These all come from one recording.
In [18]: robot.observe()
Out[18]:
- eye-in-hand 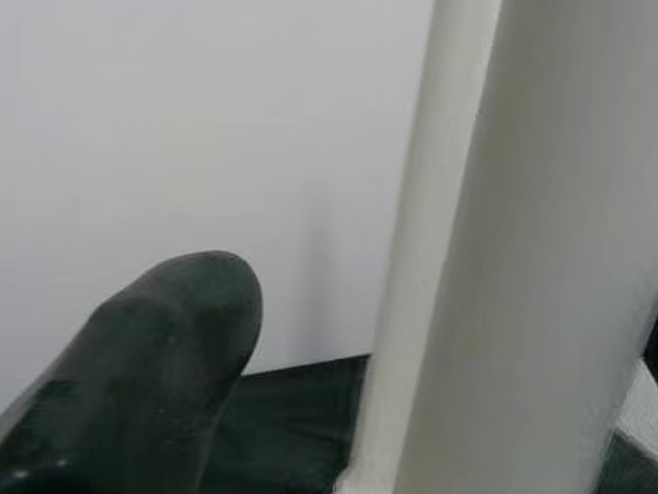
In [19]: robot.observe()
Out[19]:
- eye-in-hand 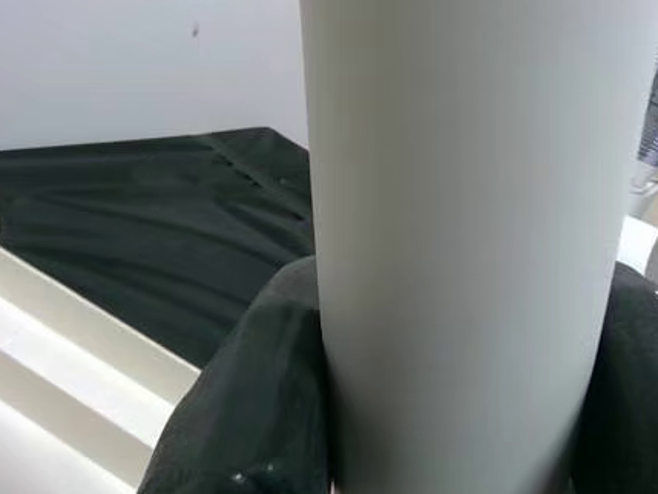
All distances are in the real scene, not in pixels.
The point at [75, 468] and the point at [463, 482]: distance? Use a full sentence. The point at [75, 468] and the point at [463, 482] sit about 11.2 inches from each other.
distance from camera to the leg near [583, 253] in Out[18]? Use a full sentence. The depth of the leg near [583, 253] in Out[18] is 2.8 inches.
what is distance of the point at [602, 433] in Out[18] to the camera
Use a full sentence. Relative to the camera, the point at [602, 433] in Out[18] sits at a depth of 3.2 inches.
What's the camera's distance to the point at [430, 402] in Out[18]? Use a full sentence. The point at [430, 402] in Out[18] has a depth from the camera of 3.4 inches.
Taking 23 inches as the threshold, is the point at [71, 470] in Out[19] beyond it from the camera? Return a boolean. false
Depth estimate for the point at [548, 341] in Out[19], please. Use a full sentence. The camera is separated from the point at [548, 341] in Out[19] by 2.4 inches.
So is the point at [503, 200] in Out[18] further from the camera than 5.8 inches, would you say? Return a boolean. false
